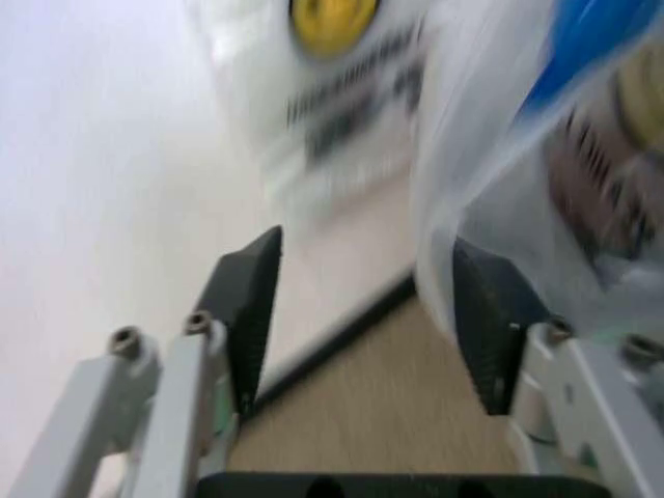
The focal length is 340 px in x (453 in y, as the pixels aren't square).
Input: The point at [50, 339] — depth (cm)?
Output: About 45.2 centimeters
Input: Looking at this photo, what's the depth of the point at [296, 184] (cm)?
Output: About 45.3 centimeters
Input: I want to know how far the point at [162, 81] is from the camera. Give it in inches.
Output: About 15.3 inches
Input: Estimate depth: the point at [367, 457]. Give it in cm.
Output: About 51.8 centimeters
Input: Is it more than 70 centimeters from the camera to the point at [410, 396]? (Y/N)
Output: N
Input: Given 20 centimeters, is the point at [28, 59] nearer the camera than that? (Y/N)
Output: N
